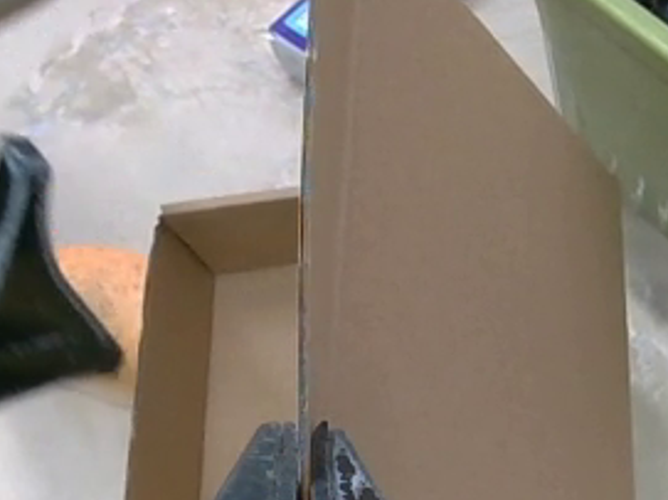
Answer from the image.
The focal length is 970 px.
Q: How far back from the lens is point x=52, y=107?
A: Close to 61.7 cm.
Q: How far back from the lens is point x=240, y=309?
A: Close to 45.8 cm.
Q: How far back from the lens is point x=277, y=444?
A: Close to 13.3 cm.
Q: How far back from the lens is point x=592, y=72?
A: Close to 38.2 cm.
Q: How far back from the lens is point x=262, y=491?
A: Close to 11.1 cm.
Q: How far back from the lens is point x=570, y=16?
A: Close to 36.3 cm.
